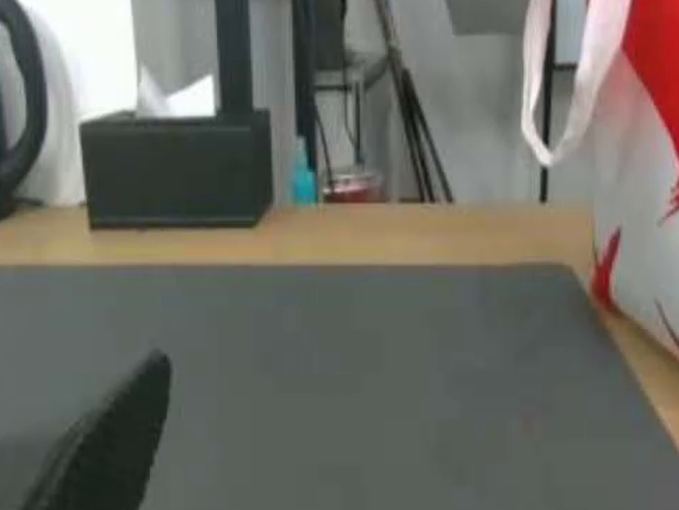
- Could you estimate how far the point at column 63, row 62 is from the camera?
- The camera is 920mm from the point at column 63, row 62.
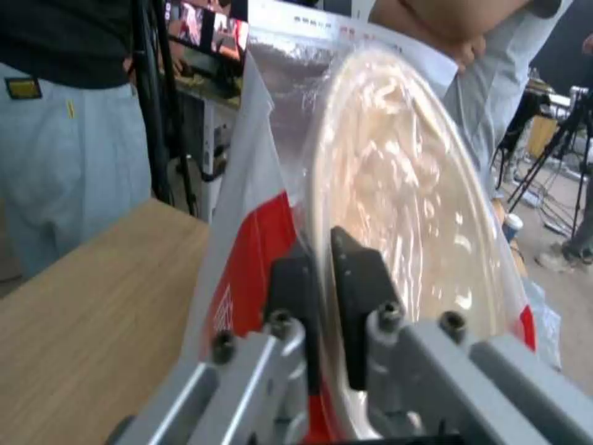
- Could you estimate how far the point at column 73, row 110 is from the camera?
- The camera is 569mm from the point at column 73, row 110.
